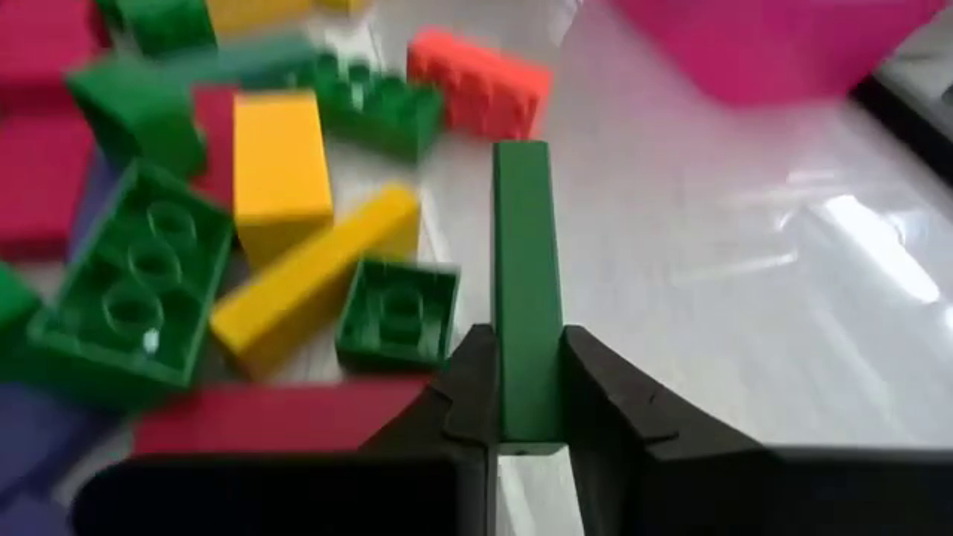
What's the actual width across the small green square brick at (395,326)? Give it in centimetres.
3.2 cm

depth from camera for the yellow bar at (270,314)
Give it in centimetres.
13.5 cm

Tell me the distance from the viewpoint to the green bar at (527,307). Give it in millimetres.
103 mm

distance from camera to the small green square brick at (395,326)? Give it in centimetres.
14.2 cm

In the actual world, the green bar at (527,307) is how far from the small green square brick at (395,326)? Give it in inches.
2.1 in

